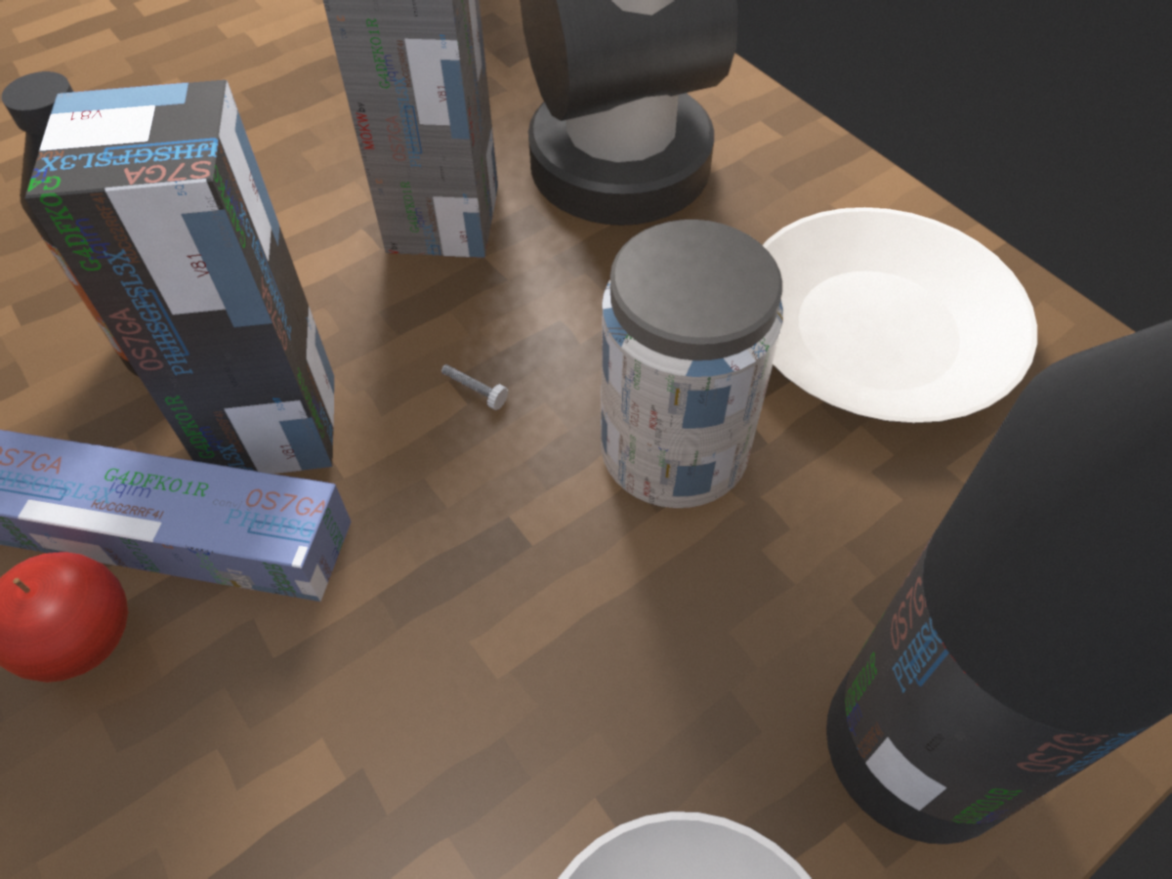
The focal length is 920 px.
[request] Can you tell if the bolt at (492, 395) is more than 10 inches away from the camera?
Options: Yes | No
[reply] Yes
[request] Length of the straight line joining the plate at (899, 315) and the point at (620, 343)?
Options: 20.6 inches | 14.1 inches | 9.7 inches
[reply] 9.7 inches
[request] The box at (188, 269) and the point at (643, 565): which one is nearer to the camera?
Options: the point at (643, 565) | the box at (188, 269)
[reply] the box at (188, 269)
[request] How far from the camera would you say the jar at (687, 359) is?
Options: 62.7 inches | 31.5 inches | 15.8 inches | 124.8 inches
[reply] 15.8 inches
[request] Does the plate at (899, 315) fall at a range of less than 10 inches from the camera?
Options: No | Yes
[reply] No
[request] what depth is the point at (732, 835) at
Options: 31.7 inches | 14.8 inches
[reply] 14.8 inches
